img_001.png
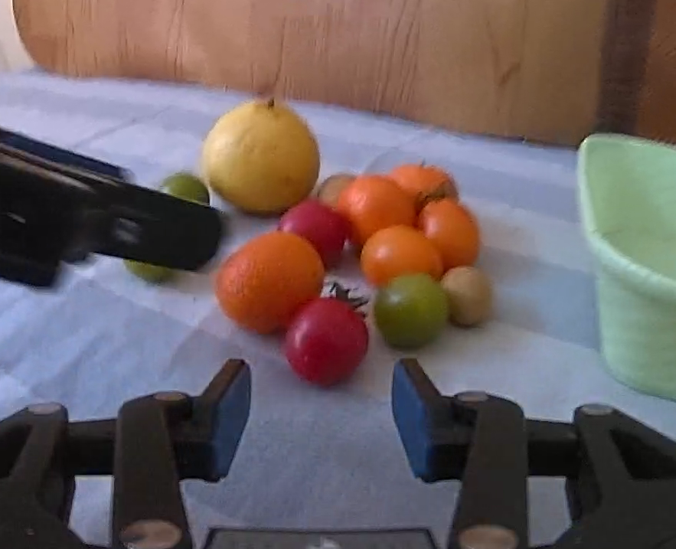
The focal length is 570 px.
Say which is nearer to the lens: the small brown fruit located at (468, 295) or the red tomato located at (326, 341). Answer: red tomato
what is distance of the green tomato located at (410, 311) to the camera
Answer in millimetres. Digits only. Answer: 200
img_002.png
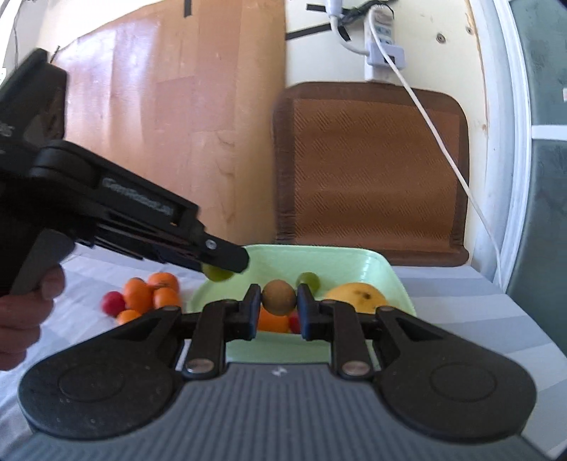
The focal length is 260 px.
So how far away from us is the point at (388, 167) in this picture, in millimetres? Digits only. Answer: 422
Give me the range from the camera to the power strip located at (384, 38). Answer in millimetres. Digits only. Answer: 340
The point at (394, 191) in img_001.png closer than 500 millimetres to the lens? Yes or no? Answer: yes
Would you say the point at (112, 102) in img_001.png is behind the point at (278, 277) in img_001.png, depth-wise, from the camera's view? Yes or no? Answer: yes
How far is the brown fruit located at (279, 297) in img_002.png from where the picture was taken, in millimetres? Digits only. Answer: 126
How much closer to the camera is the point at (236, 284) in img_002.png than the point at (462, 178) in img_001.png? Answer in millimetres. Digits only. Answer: 87
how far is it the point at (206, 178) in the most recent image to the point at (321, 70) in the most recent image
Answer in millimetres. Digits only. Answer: 288
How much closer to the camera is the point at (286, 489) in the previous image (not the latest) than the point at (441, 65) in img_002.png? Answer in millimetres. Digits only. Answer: 209
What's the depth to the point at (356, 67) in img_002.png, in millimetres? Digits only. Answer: 392
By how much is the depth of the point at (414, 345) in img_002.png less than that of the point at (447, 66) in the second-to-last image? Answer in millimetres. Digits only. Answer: 388
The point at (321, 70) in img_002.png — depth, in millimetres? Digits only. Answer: 406
